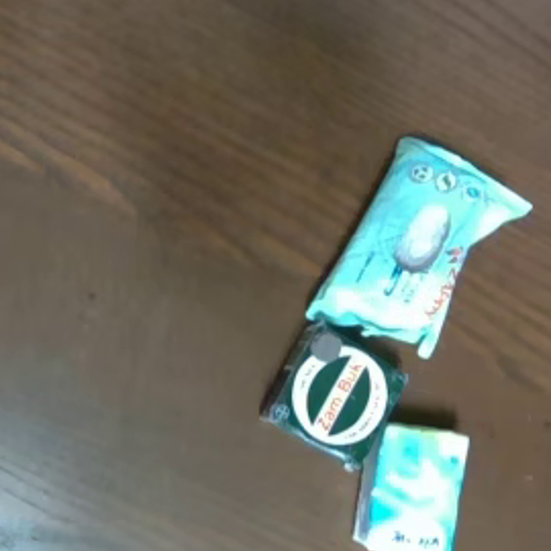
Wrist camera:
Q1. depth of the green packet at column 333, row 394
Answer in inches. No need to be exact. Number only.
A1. 15

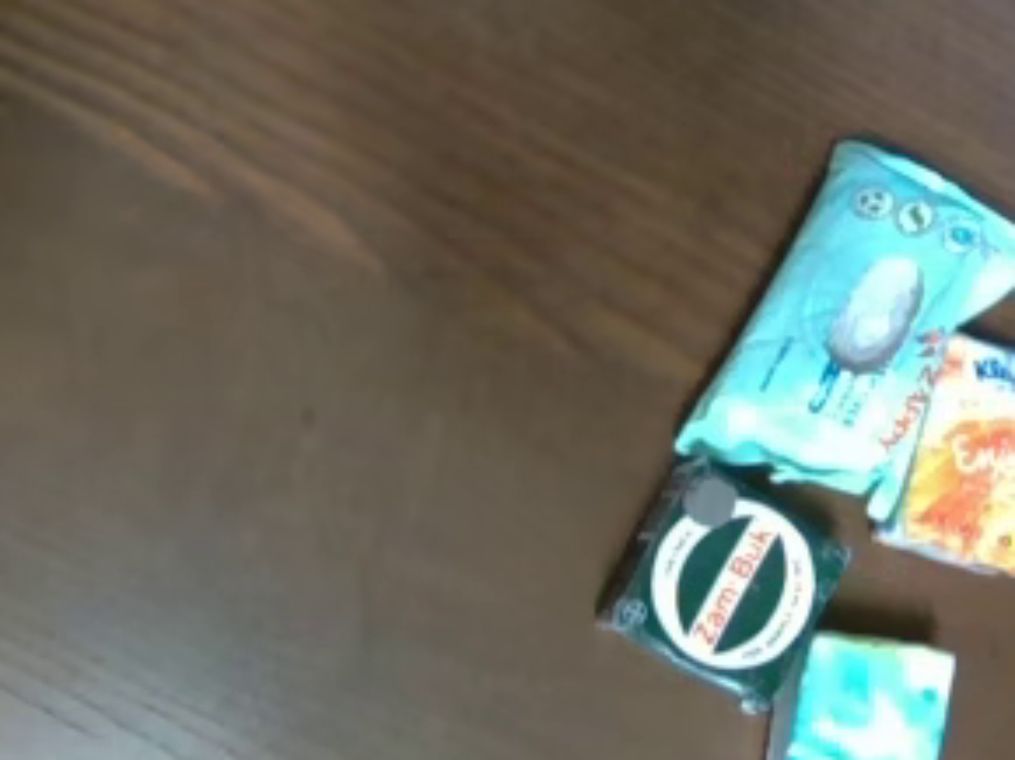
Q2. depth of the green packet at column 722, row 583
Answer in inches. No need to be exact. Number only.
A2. 15

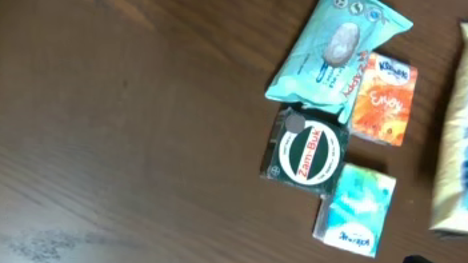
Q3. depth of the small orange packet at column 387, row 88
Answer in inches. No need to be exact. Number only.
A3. 15

